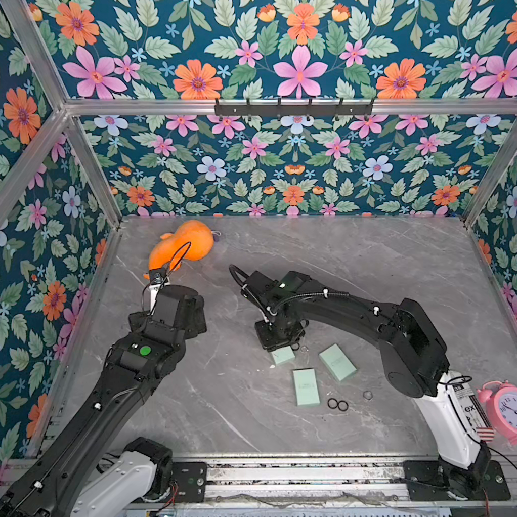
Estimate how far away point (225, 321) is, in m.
0.992
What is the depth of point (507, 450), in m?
0.796
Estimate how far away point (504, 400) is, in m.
0.837
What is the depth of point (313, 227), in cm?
121.2
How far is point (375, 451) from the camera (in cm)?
79.8
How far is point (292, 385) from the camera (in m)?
0.875
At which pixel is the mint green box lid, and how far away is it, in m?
(306, 388), 0.856 m
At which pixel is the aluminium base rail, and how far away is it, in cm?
(358, 485), 75.3 cm
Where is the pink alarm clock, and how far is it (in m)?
(515, 412), 0.816 m
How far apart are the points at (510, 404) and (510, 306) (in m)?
0.345
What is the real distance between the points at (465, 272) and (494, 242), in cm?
16.1
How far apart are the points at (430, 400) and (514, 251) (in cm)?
69.0
